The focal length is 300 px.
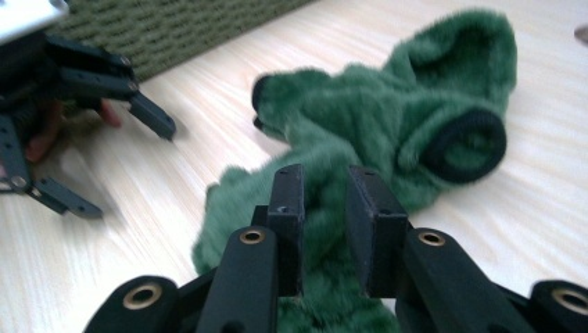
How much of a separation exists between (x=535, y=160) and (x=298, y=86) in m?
0.17

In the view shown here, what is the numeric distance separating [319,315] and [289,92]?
14.5cm

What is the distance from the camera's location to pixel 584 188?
191mm

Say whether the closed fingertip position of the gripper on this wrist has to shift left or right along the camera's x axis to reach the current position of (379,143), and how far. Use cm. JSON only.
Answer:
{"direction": "right", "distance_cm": 4.0}

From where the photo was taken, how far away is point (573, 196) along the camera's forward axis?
0.618ft

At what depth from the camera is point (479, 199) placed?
7.64 inches

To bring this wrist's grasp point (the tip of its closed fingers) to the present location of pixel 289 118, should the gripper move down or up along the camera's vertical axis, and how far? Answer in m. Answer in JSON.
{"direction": "up", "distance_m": 0.039}

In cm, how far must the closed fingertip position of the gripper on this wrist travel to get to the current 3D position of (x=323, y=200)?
2.8

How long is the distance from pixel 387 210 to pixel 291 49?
293 mm

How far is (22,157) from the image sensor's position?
0.603 ft

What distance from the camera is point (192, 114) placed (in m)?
0.28

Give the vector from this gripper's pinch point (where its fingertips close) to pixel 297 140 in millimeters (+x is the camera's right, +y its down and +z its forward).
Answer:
(-6, -22, 72)

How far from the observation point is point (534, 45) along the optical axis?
0.29 m

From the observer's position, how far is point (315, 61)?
1.019 feet

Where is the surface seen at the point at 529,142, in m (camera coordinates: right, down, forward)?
(0.172, -0.018, 0.218)

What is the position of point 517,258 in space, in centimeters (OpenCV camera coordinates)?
(12.6, 5.2, 16.9)

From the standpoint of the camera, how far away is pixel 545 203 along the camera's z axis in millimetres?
187

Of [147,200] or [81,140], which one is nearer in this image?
[147,200]

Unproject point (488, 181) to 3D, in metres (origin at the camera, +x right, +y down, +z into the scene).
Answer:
(0.131, 0.010, 0.201)

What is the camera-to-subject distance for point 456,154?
16.9cm

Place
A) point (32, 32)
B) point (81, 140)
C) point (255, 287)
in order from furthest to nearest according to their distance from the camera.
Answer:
1. point (81, 140)
2. point (32, 32)
3. point (255, 287)

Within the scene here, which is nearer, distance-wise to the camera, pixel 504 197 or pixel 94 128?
pixel 504 197

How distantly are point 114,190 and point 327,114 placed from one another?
173 millimetres

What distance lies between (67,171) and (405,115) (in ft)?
0.88

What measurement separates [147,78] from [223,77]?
86 mm

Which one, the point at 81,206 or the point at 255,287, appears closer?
the point at 255,287

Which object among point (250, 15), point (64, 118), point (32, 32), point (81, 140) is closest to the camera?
point (32, 32)
